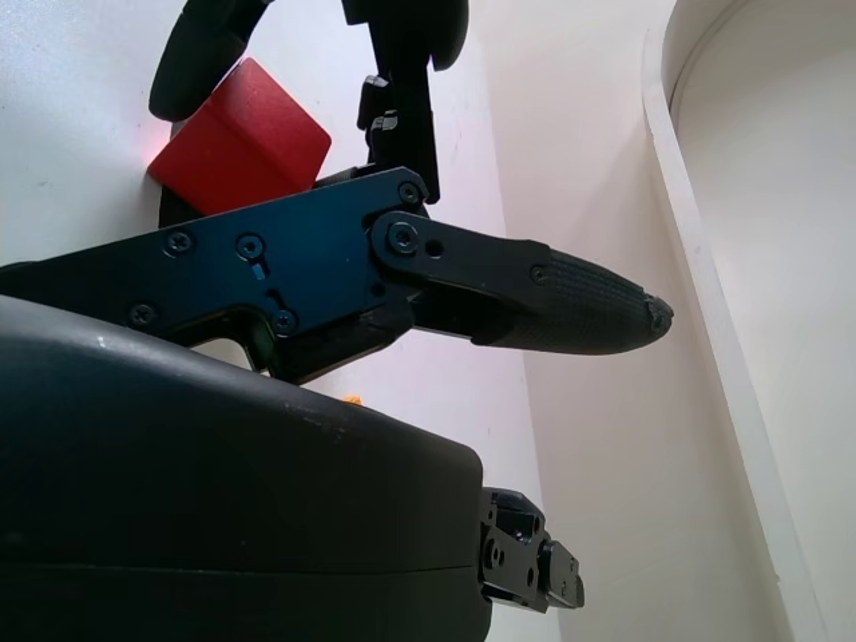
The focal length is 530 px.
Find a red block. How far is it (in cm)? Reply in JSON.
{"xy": [250, 147], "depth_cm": 19.4}
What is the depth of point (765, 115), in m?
0.794
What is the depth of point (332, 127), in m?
0.366
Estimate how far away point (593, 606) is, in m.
0.656
